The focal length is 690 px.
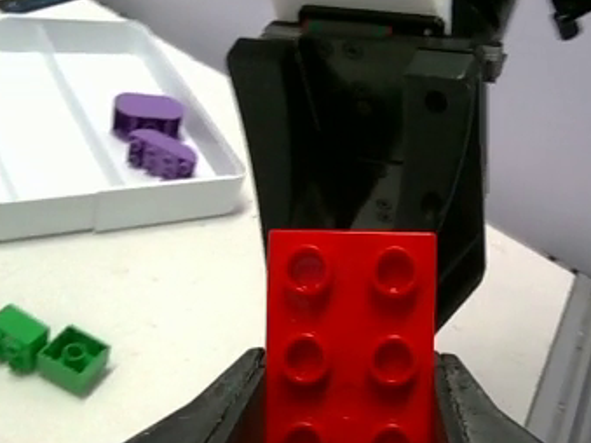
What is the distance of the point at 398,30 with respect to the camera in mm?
222

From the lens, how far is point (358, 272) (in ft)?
0.416

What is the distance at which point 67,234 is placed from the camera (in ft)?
1.855

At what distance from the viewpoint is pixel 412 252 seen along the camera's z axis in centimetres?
12.6

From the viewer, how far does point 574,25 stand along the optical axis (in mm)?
268

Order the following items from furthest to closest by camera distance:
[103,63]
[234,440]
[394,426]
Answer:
1. [103,63]
2. [394,426]
3. [234,440]

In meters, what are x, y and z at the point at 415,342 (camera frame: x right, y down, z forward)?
(0.022, 0.022, 0.123)

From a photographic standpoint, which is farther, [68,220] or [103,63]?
[103,63]

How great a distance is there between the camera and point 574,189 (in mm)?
739

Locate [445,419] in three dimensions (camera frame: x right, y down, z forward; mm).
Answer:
(23, 30, 99)

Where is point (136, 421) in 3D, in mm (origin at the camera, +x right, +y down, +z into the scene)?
(-103, 131, 452)

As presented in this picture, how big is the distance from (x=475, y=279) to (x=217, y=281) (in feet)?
1.097

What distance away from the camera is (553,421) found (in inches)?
21.41

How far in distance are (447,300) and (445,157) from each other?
70mm

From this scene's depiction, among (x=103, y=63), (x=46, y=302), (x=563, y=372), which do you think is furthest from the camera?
(x=103, y=63)

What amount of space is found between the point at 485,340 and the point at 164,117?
0.359m

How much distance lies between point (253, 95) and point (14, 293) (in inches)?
13.50

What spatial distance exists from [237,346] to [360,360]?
409 millimetres

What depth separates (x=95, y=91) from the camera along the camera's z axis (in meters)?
0.722

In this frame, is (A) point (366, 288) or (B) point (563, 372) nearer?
(A) point (366, 288)

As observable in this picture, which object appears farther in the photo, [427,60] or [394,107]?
[394,107]

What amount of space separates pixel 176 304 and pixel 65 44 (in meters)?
0.352

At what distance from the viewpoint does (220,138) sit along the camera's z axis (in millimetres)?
650
